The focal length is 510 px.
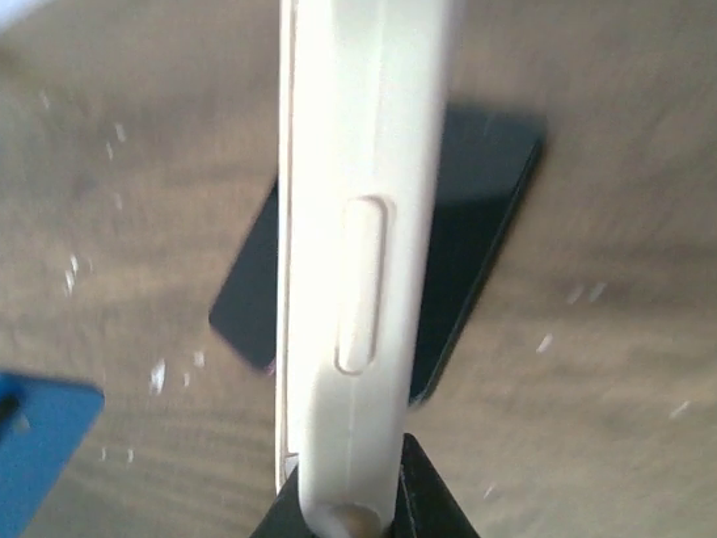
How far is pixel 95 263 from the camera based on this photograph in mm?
434

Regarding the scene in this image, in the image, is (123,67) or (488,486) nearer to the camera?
(488,486)

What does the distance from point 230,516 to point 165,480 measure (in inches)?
2.45

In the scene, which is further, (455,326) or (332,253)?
(455,326)

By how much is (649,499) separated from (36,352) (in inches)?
18.91

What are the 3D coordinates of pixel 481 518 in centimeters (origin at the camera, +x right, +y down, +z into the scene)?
(5.3, 10.7, 21.6)

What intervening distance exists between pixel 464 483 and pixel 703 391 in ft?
0.33

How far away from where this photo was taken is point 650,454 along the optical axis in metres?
0.19

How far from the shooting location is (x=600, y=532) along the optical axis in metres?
0.19

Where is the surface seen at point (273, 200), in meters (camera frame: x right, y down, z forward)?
(-0.053, -0.043, 0.320)

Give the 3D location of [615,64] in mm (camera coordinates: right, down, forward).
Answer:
(115, -92, 230)

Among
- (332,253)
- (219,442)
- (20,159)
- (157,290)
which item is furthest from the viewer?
(20,159)

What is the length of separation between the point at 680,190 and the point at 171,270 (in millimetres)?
317

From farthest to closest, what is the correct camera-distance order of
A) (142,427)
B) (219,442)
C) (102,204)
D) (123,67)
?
(123,67), (102,204), (142,427), (219,442)

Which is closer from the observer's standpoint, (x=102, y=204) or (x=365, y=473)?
(x=365, y=473)

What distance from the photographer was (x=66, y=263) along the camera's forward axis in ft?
1.51

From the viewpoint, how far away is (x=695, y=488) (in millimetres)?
179

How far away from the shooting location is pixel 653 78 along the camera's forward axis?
0.722 ft

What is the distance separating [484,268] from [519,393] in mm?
57

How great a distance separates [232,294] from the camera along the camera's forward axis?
0.32 metres

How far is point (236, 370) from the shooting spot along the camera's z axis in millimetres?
314

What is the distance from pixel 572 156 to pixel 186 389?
0.27 metres

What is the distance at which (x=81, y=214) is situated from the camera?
18.27 inches
